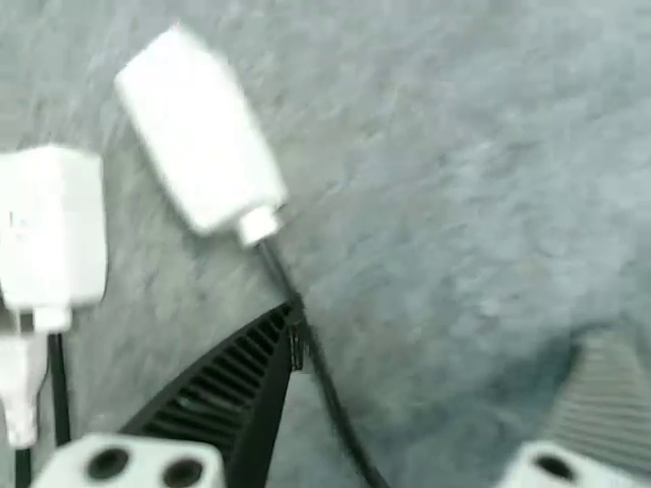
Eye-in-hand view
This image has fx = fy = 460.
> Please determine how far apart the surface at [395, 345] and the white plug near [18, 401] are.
4.4 inches
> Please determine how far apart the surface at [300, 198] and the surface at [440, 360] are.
1.9 inches
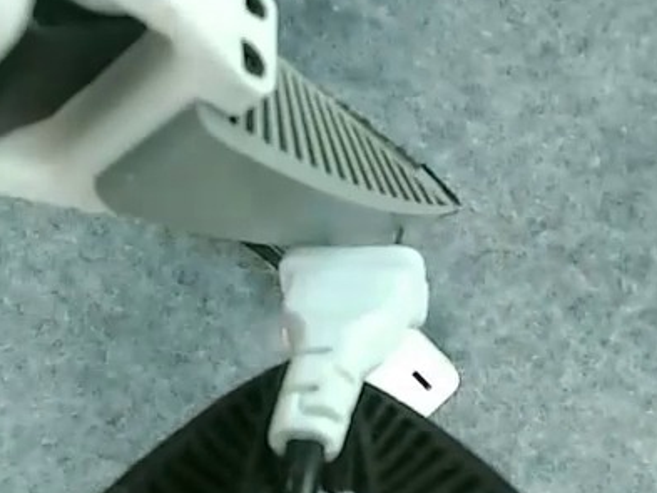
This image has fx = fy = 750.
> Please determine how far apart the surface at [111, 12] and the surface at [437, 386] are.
6.1 inches
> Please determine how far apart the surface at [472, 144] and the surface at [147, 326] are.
4.4 inches
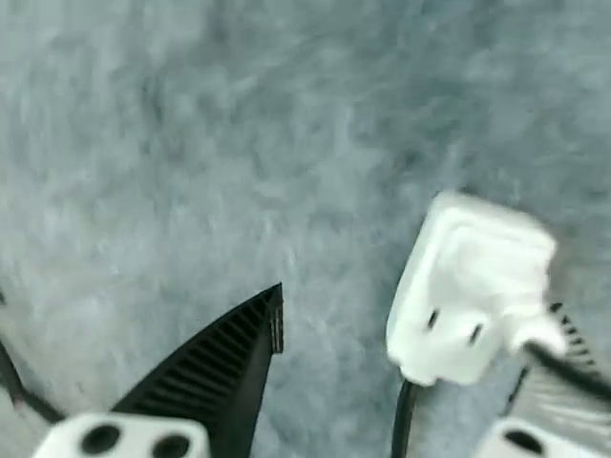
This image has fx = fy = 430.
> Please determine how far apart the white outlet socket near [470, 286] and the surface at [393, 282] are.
1.1 inches
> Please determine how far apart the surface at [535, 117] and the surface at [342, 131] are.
2.0 inches
